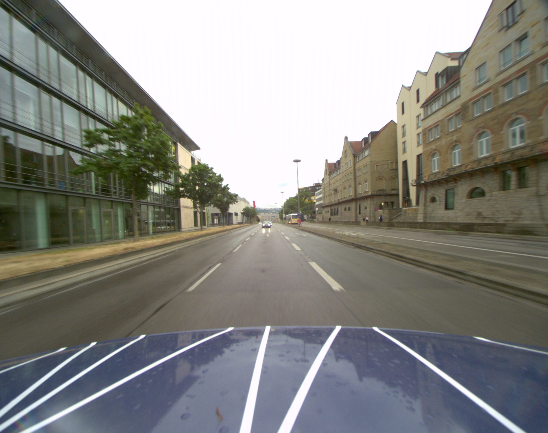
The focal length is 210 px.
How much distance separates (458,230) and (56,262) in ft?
88.0

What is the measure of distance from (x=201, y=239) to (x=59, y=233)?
16.8 meters

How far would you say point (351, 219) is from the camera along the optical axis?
5140cm

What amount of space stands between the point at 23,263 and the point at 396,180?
164ft

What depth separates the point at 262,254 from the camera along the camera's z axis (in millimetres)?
10281

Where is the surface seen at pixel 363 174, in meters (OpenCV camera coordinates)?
(19.42, -9.24, 46.59)

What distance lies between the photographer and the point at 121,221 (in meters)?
21.4

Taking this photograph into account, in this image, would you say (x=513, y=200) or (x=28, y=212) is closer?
(x=28, y=212)

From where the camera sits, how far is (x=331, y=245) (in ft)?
43.9

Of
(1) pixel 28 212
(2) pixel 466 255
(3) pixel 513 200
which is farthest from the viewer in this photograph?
(3) pixel 513 200

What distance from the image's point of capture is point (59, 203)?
1600 centimetres

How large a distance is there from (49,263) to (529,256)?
17916mm

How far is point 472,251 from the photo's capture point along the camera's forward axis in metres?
10.1

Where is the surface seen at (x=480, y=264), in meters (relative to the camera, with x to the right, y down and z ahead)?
(7.01, 1.64, 7.26)

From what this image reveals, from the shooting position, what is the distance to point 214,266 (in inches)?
301

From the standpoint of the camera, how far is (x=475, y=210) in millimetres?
20827

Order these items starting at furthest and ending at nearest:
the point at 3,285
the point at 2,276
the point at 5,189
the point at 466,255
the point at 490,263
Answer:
the point at 5,189
the point at 466,255
the point at 490,263
the point at 2,276
the point at 3,285

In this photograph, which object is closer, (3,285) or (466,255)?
(3,285)

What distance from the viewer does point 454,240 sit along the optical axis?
14661 mm

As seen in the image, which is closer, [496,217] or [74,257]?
[74,257]

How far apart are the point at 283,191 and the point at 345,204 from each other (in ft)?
91.2

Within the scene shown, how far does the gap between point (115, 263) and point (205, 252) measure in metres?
4.08

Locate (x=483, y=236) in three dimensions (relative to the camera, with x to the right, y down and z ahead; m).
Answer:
(15.90, 1.55, 16.28)
